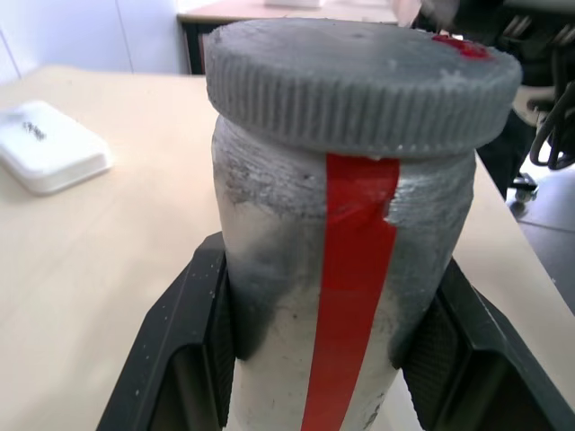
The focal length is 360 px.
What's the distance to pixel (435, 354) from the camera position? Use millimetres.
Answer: Somewhere near 65 mm.
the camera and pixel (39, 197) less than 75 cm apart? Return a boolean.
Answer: true
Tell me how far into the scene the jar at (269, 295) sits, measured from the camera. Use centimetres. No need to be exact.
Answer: That's 6 cm.
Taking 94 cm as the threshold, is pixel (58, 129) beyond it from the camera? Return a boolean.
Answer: false
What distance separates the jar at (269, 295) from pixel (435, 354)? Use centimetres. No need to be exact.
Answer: Just about 3 cm.
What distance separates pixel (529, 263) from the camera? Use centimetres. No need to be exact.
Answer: It's 30 cm away.
